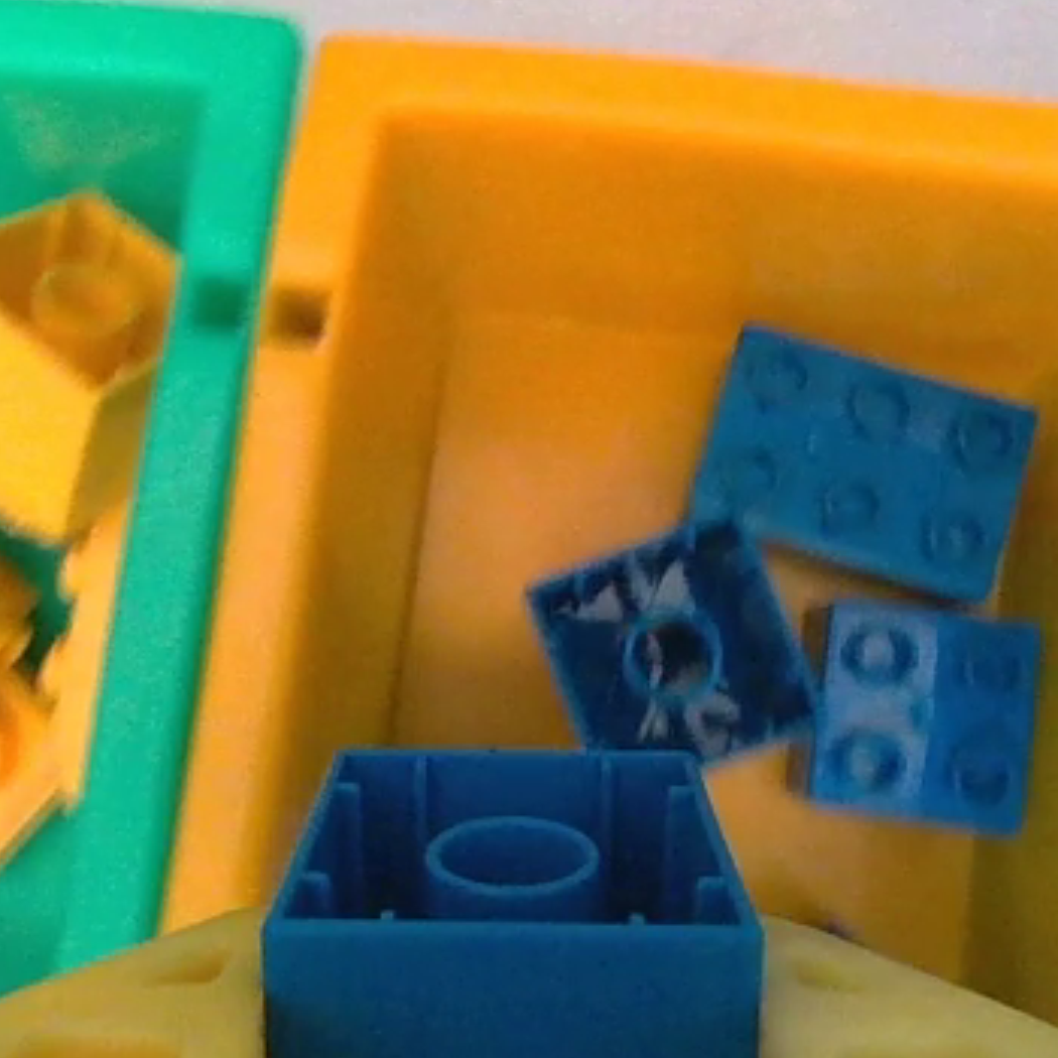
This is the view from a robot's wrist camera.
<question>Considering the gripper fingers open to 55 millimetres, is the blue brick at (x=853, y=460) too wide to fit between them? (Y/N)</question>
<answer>N</answer>
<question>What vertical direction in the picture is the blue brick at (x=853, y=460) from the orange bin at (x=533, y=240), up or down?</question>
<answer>down</answer>
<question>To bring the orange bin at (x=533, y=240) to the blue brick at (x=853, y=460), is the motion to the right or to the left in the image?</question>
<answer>right</answer>
